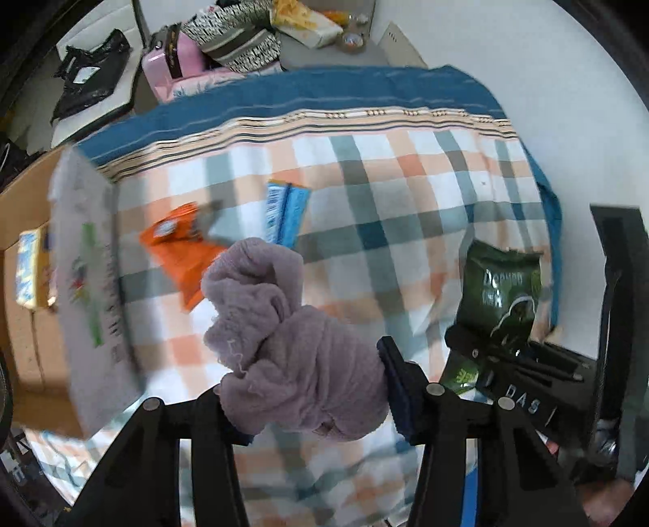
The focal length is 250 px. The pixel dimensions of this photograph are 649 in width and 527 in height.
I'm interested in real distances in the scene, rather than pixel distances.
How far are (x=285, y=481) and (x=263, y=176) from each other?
0.361m

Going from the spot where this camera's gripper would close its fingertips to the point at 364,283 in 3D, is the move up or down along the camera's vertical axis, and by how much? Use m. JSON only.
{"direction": "up", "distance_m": 0.026}

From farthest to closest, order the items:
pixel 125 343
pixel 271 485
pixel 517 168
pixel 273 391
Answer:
pixel 517 168, pixel 271 485, pixel 125 343, pixel 273 391

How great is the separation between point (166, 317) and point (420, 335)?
284mm

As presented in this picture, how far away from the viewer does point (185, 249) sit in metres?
0.214

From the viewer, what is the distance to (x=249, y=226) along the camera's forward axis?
0.240 metres

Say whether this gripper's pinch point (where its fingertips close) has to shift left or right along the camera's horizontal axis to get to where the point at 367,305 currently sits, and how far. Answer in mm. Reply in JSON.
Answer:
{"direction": "right", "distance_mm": 43}

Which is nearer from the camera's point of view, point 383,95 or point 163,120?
point 163,120

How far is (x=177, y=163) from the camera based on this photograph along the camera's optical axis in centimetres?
22.7

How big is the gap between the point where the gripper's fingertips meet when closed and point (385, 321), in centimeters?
14.6

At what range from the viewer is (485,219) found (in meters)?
0.299

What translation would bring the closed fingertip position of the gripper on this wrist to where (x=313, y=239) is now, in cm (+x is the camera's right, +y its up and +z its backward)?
(-1.3, 7.1, -12.2)

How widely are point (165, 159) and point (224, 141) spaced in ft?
0.246

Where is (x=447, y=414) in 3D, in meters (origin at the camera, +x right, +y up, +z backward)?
(0.036, -0.041, -0.059)

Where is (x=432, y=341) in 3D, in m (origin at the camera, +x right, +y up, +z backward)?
(0.130, -0.082, -0.280)

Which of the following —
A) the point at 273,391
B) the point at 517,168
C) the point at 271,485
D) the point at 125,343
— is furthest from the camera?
the point at 517,168

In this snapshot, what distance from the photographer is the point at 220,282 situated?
8.5 cm

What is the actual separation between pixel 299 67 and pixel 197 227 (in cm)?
27.6

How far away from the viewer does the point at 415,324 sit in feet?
0.896

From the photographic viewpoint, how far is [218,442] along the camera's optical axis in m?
0.050

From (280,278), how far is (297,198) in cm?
18.1

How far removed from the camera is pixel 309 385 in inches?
3.03

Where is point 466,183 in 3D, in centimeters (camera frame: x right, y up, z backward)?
(19.1, 12.5, -28.6)

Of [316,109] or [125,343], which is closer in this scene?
[125,343]

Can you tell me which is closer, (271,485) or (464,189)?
(271,485)

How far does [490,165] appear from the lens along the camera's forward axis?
0.305m

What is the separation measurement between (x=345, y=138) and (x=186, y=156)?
0.625 feet
